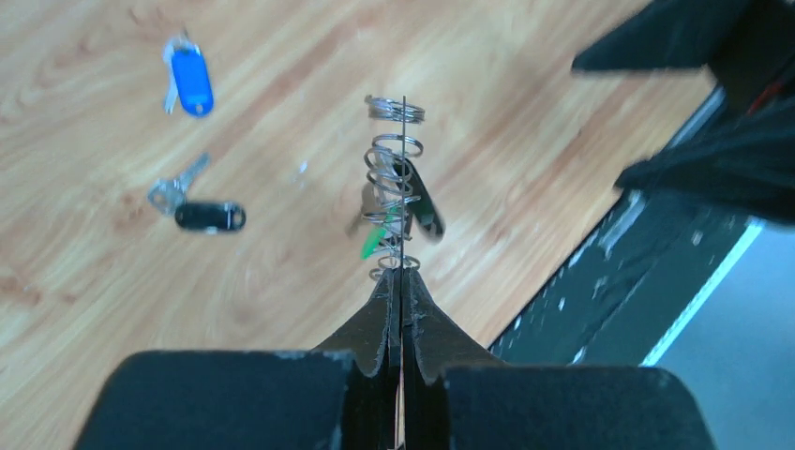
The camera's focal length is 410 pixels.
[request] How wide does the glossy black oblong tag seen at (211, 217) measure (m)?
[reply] 0.023 m
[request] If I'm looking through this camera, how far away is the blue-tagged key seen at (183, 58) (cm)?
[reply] 28.9 cm
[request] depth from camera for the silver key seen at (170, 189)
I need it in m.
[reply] 0.292 m
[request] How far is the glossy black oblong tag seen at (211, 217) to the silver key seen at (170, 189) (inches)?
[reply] 1.4 in
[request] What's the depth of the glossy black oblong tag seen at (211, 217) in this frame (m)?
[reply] 0.295 m
